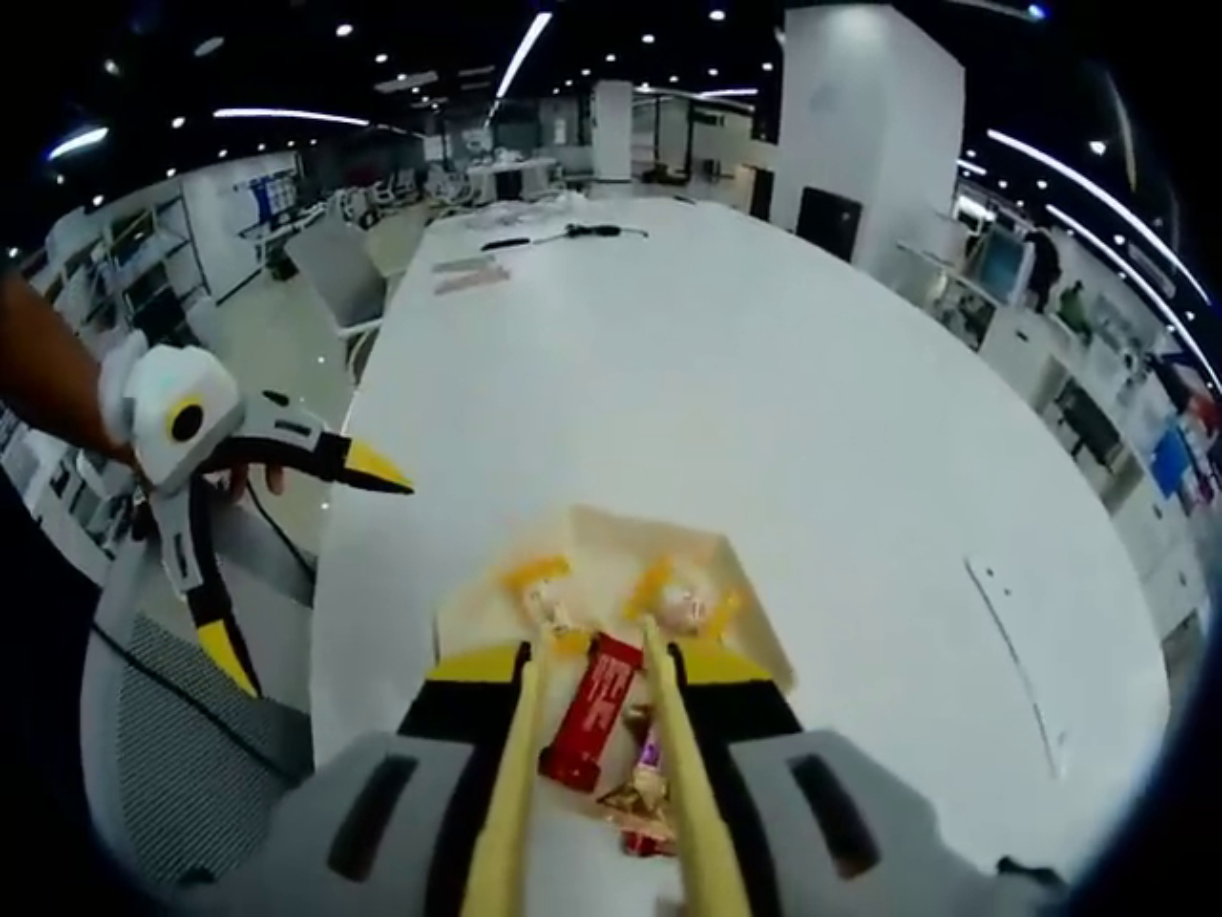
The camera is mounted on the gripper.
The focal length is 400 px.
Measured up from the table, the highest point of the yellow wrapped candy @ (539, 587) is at 2.3 cm.
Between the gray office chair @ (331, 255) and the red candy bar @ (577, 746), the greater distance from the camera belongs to the gray office chair.
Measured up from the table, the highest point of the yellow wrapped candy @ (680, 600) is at 3.9 cm.
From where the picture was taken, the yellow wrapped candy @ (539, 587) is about 25.2 cm away.
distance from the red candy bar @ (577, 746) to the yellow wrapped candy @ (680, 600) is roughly 10.6 cm
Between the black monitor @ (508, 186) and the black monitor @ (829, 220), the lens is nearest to the black monitor @ (829, 220).
